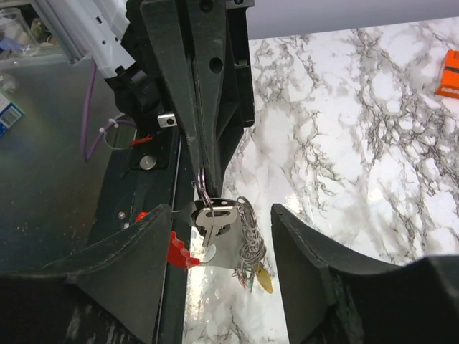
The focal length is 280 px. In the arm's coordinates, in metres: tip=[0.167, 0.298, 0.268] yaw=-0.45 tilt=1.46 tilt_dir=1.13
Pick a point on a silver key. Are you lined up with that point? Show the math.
Silver key: pixel (224, 215)
Going straight down, the gripper lands at: (225, 229)
Error right in the image ~ -0.001 m
Error up in the image ~ 0.006 m
Image right, in the arm's axes = (cos(yaw), sin(yaw)) = (cos(-0.45), sin(-0.45)) = (0.900, -0.435)
Image up, in the arm's axes = (-sin(yaw), cos(yaw)) = (0.435, 0.900)
Move = error right * image right + error up * image up = -0.001 * (0.900, -0.435) + 0.006 * (0.435, 0.900) = (0.002, 0.006) m
Goal = tip + move = (0.167, 0.298) + (0.002, 0.006) = (0.169, 0.304) m
Length of the move = sqrt(0.002**2 + 0.006**2) = 0.006 m
Lined up (within 0.02 m)? 0.006 < 0.02, so yes
